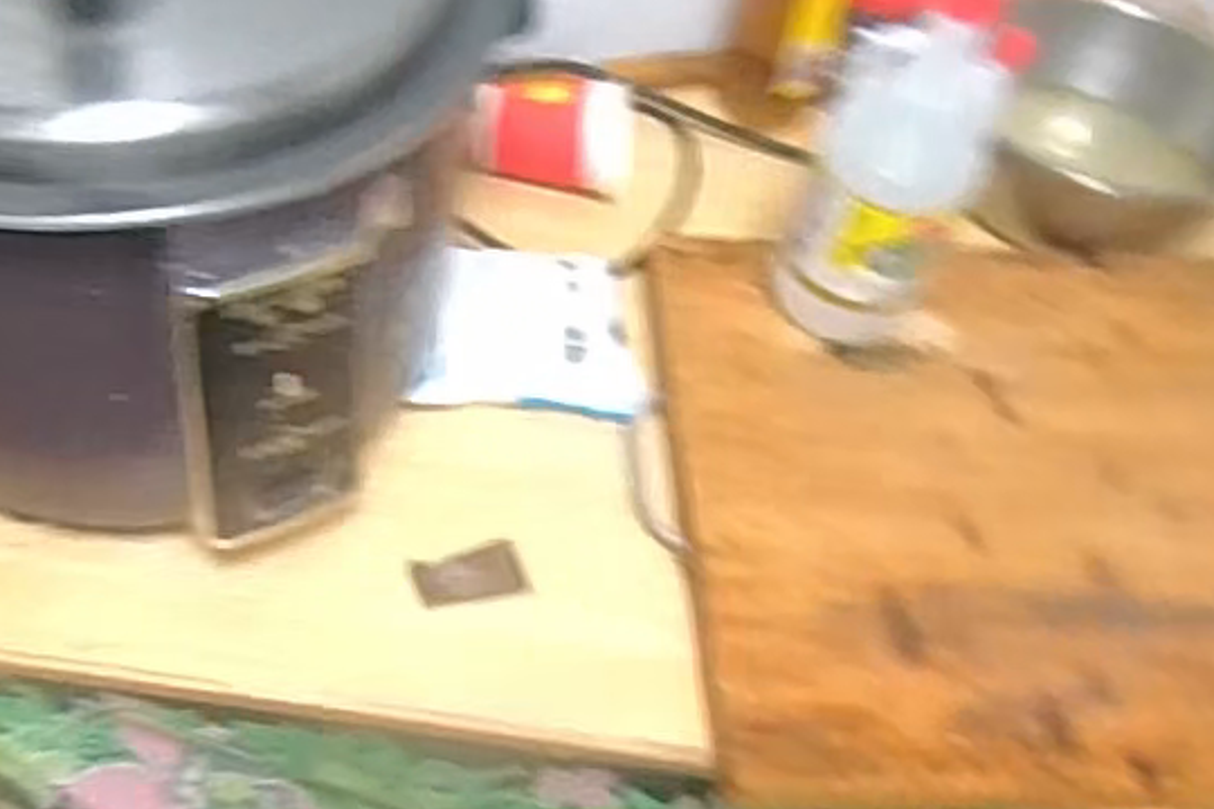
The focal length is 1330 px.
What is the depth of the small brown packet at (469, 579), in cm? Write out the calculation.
Edge pixels: (414, 590), (523, 563)
True span ≈ 5.6 cm
Span in pixels = √((523 - 414)² + (590 - 563)²) = 112 px
Distance = focal length × true span / span in pixels = 1330 × 5.6 / 112 = 66.5 cm
